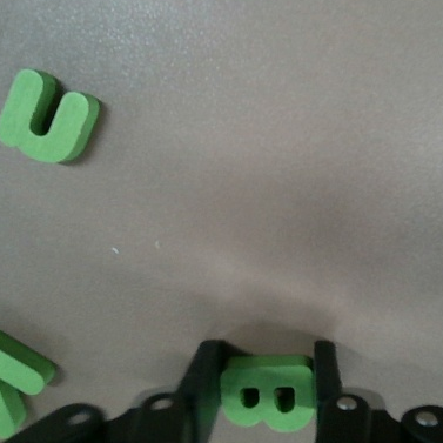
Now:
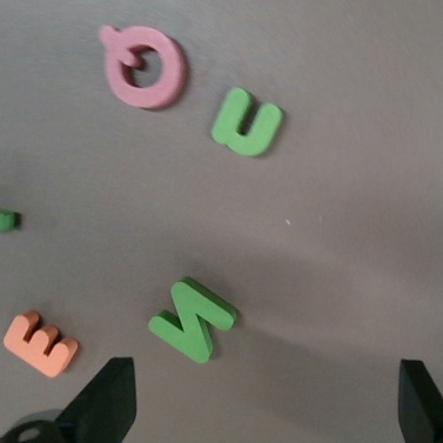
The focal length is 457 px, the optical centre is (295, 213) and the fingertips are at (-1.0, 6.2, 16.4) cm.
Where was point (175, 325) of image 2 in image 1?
out of view
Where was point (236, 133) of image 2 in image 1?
[31, 132]
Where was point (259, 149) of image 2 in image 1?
[63, 154]
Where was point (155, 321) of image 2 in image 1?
out of view
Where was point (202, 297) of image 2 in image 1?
out of view
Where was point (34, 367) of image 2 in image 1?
out of view
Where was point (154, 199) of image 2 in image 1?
out of view
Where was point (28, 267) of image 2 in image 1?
out of view
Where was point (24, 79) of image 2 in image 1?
out of view
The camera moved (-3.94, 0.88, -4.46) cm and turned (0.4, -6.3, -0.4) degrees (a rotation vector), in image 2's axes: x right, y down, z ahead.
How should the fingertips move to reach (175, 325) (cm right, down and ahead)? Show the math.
In image 1: out of view, so can't triangulate
Depth ≈ 20.7 cm
Right of the camera = (x - centre x) · depth / focal length = (175 - 295) · 20.7 / 457 = -5.4 cm
Down from the camera = (y - centre y) · depth / focal length = (325 - 213) · 20.7 / 457 = 5.1 cm
Offset = (right, down, depth) - fingertips = (-5.4, 5.1, 20.7) - (-1.0, 6.2, 16.4) = (-4.4, -1.1, 4.3) cm
If I closed now, would that point be between the fingertips? no
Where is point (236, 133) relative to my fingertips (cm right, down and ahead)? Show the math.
In image 1: (31, 132)
Lens distortion: small
With the camera's turn undone = (31, 132) rotated by (-0.4, 6.3, 0.4) degrees = (95, 138)
Shift in x = 95 - 236 = -141 px
Pixels from centre = 95 - 295 = -200 px
Depth = (focal length · move right - pixels from centre · move ahead) / shift = (457 · (-3.94) - (-200) · (-4.46)) / (-141) = (-1800.58 - 892) / (-141) = -2692.58 / (-141) = 19.1 cm
Right of the camera = (x - centre x) · depth / focal length = (236 - 295) · 19.1 / 457 = -2.5 cm
Down from the camera = (y - centre y) · depth / focal length = (133 - 213) · 19.1 / 457 = -3.3 cm
Offset = (right, down, depth) - fingertips = (-2.5, -3.3, 19.1) - (-1.0, 6.2, 16.4) = (-1.5, -9.5, 2.7) cm
If I closed now, would that point be between the fingertips? no
